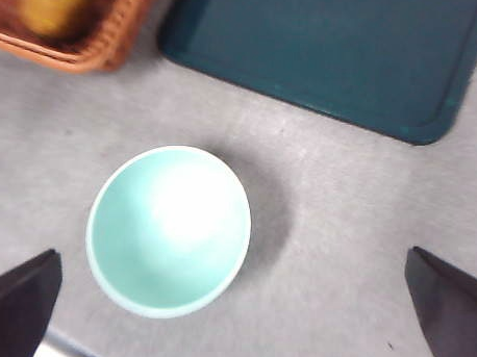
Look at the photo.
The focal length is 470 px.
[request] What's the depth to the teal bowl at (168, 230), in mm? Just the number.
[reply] 385
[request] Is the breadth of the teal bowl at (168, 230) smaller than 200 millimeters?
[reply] Yes.
